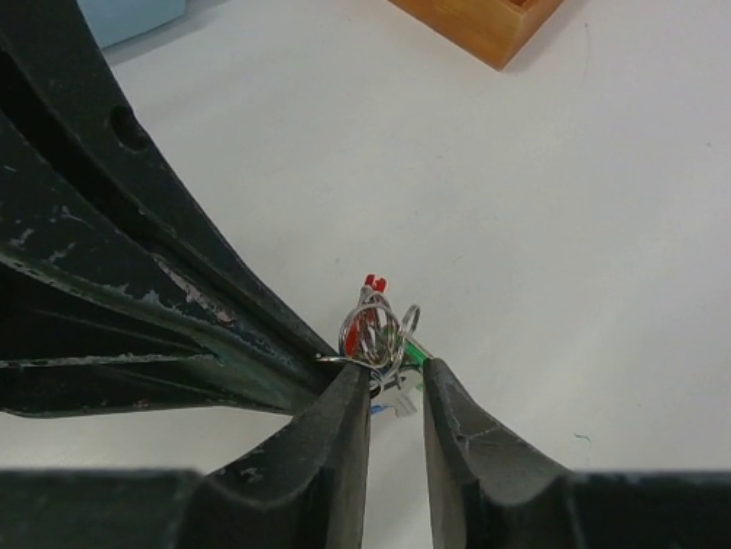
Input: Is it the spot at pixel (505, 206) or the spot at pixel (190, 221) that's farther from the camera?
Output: spot at pixel (505, 206)
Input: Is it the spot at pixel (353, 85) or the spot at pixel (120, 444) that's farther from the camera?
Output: spot at pixel (353, 85)
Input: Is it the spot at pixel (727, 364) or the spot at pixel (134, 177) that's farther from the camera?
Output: spot at pixel (727, 364)
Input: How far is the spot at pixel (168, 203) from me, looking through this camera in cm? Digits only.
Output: 11.6
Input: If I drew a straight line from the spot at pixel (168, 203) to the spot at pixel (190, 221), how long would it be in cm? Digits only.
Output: 0.6
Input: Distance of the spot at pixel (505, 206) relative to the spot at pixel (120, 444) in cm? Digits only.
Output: 25.3
